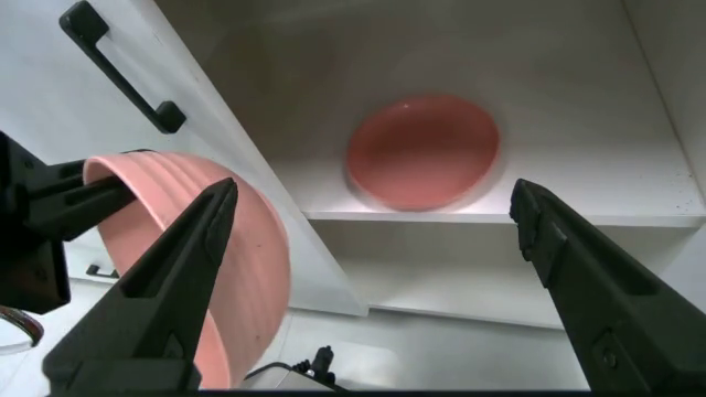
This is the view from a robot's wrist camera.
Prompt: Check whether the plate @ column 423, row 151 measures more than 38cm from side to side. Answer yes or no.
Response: no

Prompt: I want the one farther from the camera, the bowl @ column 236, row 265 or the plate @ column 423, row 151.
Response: plate

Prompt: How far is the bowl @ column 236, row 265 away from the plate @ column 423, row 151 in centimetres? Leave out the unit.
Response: 29

